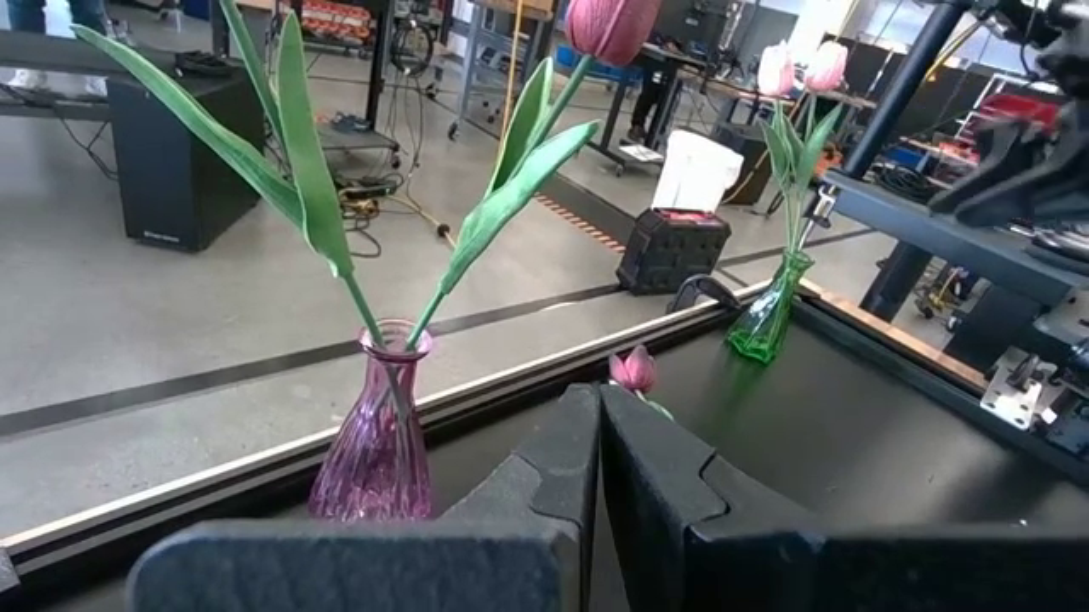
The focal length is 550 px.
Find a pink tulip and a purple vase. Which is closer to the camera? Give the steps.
Pink tulip: pixel (618, 34), depth ≈ 19.9 cm
Purple vase: pixel (371, 485), depth ≈ 29.1 cm
Compare the depths: 19.9 < 29.1
Closer: pink tulip
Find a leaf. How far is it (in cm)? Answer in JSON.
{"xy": [485, 221], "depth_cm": 23.3}
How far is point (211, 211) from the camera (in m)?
2.029
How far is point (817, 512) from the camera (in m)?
0.451
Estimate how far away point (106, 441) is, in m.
1.269
